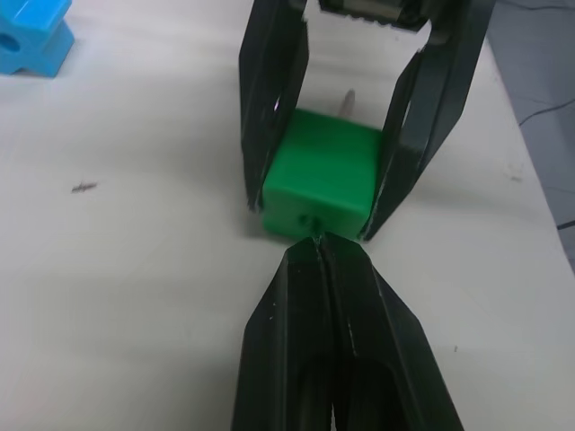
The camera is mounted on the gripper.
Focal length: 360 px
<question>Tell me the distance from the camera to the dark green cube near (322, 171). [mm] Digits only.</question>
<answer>93</answer>
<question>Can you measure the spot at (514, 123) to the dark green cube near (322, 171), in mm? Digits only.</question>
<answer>116</answer>
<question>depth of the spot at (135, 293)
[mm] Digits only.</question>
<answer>97</answer>
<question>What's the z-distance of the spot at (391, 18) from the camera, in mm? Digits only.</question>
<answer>115</answer>
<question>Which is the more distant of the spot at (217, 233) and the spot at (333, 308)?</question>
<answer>spot at (217, 233)</answer>
